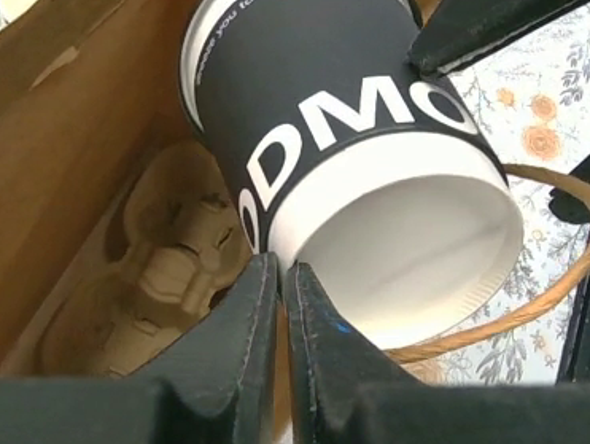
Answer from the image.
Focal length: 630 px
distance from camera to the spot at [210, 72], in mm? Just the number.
180
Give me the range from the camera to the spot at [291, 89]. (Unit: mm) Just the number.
154
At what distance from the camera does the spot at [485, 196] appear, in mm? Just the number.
141
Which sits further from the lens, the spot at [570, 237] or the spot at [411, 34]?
spot at [570, 237]
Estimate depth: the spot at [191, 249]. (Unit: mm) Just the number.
488
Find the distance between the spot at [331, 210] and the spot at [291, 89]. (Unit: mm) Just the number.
38
